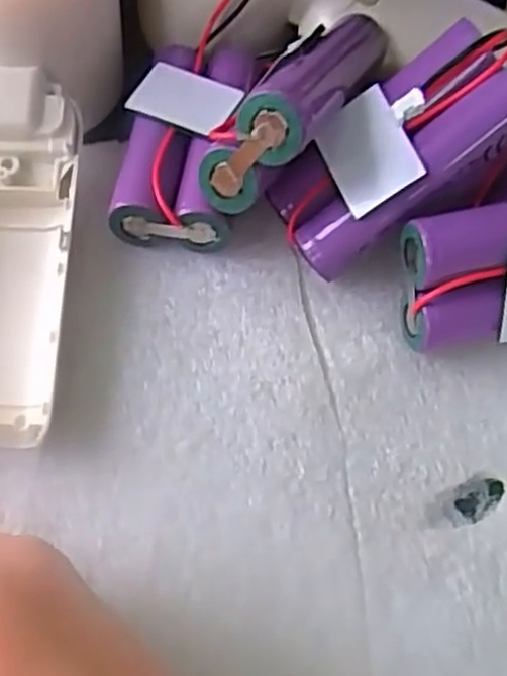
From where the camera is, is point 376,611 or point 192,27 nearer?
point 376,611

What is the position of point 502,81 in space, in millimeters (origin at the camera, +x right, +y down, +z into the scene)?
(61, -63, 200)

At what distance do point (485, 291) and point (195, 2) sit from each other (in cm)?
12.1

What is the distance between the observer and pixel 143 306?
0.713ft

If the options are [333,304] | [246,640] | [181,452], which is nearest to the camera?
[246,640]

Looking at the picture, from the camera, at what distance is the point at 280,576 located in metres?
0.185

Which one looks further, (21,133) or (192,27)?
(192,27)

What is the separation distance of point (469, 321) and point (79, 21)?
14.5 cm

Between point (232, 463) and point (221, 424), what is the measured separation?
0.46 inches

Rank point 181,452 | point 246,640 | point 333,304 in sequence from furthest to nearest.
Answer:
point 333,304 → point 181,452 → point 246,640

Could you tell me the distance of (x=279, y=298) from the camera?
0.219 meters

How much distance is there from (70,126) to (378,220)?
0.298 ft

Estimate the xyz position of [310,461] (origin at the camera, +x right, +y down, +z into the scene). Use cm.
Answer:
(1.5, 3.4, 19.8)

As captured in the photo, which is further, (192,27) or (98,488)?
(192,27)

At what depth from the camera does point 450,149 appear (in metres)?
0.203

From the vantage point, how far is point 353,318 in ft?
0.715

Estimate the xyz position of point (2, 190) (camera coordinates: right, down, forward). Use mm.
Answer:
(-74, -43, 216)

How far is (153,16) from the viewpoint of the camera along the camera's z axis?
244 mm

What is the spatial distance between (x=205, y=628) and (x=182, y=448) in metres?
0.049

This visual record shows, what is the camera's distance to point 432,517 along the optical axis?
0.649 ft

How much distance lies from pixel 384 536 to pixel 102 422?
0.271ft

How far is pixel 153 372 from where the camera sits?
0.208 m

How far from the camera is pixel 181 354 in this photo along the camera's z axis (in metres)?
0.212
